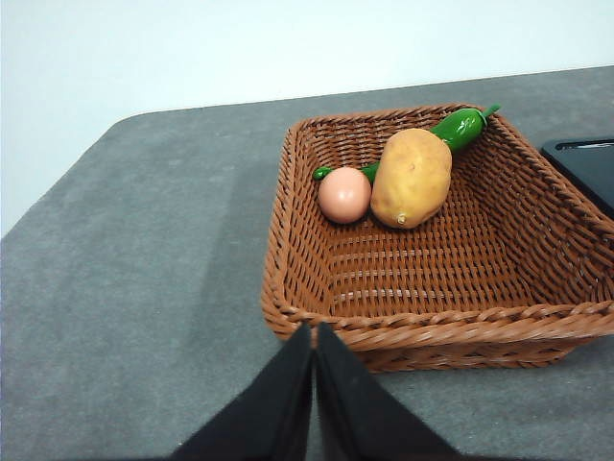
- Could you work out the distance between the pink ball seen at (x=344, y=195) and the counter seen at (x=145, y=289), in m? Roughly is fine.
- around 0.17 m
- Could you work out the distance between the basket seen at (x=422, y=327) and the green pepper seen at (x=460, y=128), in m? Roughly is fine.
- around 0.25 m
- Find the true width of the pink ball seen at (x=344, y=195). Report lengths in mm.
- around 42 mm
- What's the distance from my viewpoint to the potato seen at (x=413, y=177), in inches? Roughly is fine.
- around 12 in
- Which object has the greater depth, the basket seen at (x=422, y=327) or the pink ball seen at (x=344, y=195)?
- the pink ball
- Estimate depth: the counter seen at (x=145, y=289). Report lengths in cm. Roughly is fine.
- around 33 cm
